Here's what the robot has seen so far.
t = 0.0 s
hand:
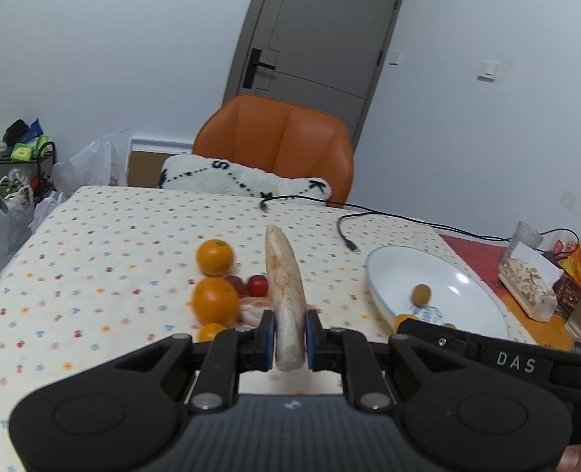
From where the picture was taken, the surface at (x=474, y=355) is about 10cm away.
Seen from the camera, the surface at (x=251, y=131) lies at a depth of 82cm.
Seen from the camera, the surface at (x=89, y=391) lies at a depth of 5cm.
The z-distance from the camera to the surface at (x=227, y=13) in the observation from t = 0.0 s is 117cm.
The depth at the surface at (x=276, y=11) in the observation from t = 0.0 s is 121cm.
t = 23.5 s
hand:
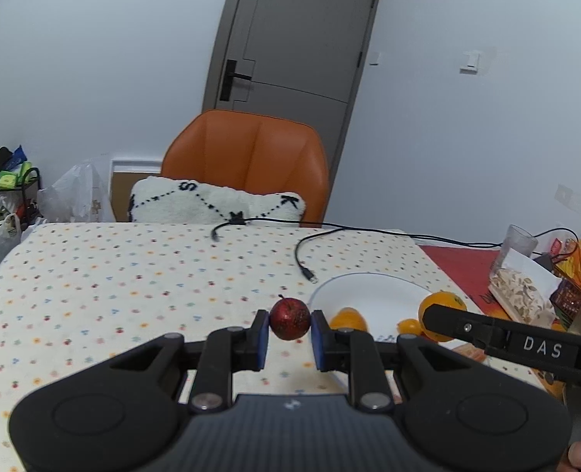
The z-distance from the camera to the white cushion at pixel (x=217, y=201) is 72cm.
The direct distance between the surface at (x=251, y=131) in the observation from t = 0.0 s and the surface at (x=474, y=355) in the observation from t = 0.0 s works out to 83cm.
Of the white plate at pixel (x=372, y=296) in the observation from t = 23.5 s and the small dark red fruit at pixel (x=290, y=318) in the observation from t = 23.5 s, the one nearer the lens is the small dark red fruit.
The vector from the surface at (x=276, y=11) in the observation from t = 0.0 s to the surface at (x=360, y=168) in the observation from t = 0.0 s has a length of 108cm.
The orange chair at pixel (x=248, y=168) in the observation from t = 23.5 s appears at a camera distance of 83cm.
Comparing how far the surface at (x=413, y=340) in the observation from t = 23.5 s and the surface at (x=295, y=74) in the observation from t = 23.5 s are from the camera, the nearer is the surface at (x=413, y=340) in the observation from t = 23.5 s.
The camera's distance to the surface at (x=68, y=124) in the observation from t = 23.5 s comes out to 115cm.
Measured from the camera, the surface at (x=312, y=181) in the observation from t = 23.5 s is 76cm away.
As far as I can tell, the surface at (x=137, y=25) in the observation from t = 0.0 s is 105cm from the camera.
